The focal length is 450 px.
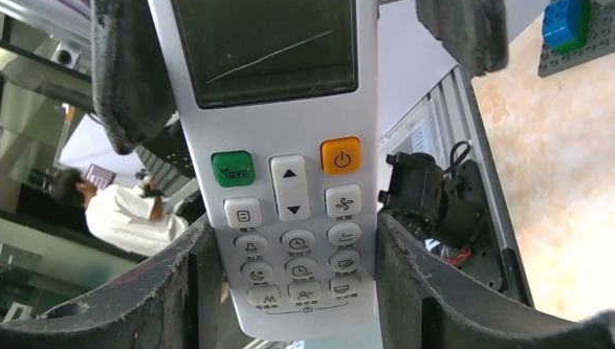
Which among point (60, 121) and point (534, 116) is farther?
point (60, 121)

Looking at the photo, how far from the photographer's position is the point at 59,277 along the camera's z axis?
443.0 centimetres

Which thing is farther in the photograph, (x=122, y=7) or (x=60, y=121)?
(x=60, y=121)

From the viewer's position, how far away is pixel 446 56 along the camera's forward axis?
2.478 feet

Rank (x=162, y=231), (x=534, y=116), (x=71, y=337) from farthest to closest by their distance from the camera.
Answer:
(x=162, y=231) > (x=534, y=116) > (x=71, y=337)

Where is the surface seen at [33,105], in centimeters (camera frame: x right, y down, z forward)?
(-243.4, -61.4, 400.5)

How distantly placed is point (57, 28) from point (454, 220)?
0.686m

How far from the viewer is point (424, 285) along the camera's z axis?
0.287ft

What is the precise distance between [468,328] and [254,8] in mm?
69

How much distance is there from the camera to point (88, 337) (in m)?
0.049

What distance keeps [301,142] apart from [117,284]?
0.163 feet

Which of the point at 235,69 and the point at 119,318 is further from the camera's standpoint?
the point at 235,69

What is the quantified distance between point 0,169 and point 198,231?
191.67 inches

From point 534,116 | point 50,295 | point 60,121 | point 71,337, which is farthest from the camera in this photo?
point 50,295

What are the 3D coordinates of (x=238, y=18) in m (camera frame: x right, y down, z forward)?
(-0.014, -0.032, 0.091)

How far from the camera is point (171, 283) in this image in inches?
3.52

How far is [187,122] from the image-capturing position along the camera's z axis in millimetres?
104

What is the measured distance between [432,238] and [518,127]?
0.186 m

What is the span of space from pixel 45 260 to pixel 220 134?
16.446ft

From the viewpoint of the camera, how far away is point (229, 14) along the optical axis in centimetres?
9.1

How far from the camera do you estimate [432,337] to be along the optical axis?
0.248ft

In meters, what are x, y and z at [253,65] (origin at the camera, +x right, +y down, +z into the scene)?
(-0.012, -0.023, 0.097)

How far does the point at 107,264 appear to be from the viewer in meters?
4.450
